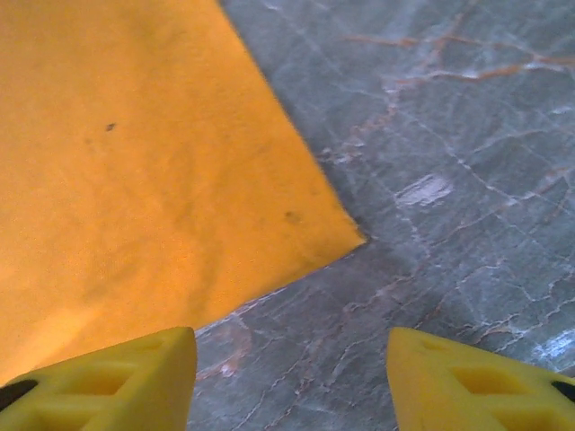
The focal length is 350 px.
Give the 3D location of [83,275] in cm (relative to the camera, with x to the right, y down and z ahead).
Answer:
(-8.1, 2.4, 13.6)

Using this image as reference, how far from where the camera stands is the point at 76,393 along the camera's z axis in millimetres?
63

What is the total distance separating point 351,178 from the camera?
0.119 m

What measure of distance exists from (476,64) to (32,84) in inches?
5.52

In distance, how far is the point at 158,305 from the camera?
13.8cm

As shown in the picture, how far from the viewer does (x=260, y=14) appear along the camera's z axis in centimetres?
10.3

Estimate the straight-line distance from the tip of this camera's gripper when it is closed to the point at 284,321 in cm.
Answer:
4.6

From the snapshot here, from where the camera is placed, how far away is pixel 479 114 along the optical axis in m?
0.110

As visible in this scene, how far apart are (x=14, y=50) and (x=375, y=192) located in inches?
4.90

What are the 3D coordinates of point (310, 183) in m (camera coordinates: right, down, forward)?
(0.007, -0.010, 0.120)

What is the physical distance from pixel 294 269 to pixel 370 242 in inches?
1.17

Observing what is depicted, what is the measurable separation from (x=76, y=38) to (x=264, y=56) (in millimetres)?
59

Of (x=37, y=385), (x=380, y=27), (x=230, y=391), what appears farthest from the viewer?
(x=230, y=391)

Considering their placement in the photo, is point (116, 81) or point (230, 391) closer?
point (116, 81)

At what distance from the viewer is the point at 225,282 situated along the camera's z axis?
134 mm

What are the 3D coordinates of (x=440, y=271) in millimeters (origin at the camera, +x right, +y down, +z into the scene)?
(55, 22, 128)

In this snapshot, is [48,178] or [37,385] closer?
[37,385]

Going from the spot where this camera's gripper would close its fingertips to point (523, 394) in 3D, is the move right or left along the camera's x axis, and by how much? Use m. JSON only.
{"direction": "right", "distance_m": 0.040}

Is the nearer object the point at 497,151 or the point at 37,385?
the point at 37,385

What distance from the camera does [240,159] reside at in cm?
11.8

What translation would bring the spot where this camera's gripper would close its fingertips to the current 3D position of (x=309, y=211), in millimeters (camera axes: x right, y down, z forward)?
(6, -36, 30)

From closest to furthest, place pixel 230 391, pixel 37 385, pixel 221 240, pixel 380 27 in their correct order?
pixel 37 385, pixel 380 27, pixel 221 240, pixel 230 391

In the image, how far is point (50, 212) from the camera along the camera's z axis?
5.02 inches

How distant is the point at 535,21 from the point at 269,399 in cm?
16.7

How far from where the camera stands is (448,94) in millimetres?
108

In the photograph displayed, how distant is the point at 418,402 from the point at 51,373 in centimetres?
7.3

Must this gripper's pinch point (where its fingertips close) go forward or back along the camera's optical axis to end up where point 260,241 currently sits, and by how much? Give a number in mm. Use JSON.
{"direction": "forward", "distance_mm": 34}
